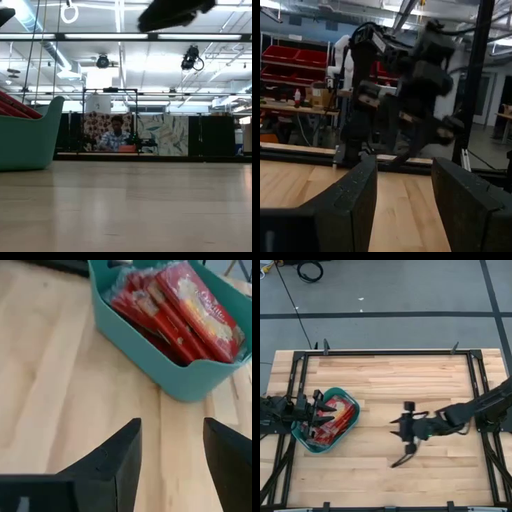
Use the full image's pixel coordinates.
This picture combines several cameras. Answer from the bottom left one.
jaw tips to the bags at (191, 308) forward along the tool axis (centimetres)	23.2
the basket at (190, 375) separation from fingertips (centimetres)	19.2
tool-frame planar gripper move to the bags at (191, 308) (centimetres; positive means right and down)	(4.2, -4.9)
